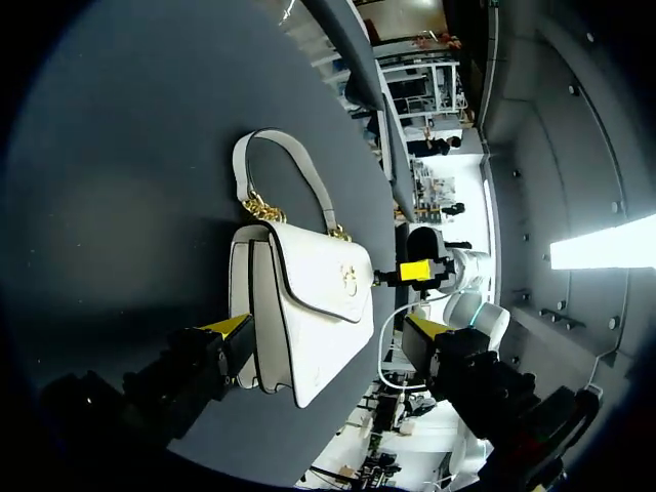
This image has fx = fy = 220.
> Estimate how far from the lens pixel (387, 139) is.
about 123.3 cm
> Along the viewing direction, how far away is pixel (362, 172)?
about 50.1 cm
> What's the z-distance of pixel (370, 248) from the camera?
about 52.2 cm
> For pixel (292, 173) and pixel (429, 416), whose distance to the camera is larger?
pixel (429, 416)
